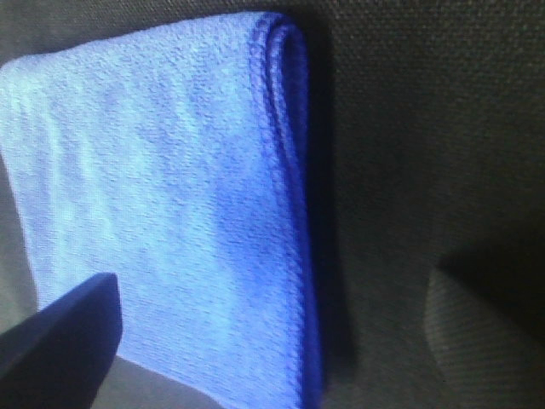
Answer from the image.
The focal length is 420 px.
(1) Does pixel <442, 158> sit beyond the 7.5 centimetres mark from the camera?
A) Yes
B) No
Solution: A
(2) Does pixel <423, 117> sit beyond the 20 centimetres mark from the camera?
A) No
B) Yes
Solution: A
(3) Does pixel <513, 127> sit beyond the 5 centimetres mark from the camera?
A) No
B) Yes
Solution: B
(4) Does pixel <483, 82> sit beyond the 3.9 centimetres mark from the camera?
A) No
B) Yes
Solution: B
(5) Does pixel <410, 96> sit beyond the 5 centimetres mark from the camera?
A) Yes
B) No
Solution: A
